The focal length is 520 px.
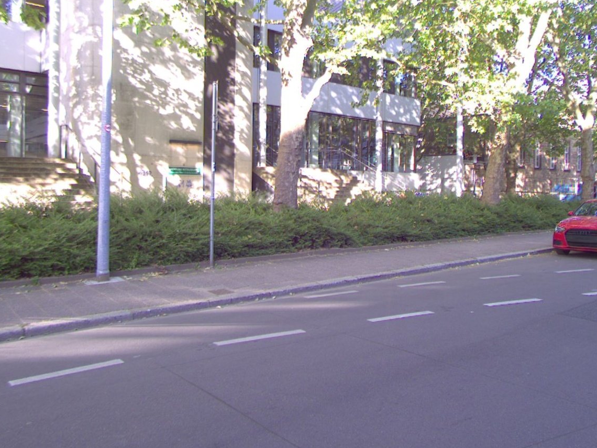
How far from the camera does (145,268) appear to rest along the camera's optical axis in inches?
339

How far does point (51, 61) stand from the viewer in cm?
1565

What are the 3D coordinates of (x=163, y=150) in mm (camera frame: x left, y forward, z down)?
(4567, 17294, -2386)

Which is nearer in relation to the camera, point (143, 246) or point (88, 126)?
point (143, 246)

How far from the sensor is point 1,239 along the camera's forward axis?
300 inches

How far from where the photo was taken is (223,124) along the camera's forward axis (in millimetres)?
18823

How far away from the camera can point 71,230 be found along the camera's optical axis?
26.8ft

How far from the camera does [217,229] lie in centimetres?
1009

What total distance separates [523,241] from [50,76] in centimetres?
1487

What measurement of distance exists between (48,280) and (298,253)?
16.0ft

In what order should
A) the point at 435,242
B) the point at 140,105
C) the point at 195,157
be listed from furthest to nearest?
the point at 195,157 > the point at 140,105 > the point at 435,242

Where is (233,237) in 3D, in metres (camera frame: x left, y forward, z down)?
(1.26, 10.00, 0.25)

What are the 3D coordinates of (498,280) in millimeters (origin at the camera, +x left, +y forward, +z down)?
(-3429, 9120, 915)

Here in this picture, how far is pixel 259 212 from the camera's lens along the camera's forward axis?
457 inches

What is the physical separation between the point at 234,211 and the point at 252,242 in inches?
34.6

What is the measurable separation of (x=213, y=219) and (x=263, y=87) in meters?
12.9

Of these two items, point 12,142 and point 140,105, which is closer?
point 140,105

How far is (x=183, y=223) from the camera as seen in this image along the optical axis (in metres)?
9.67

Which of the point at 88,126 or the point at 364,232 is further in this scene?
the point at 88,126

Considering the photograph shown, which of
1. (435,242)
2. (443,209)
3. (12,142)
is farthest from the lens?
(12,142)

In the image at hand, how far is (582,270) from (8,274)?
396 inches

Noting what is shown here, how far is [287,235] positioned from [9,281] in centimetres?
516

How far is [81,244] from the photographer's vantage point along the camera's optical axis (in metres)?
8.32
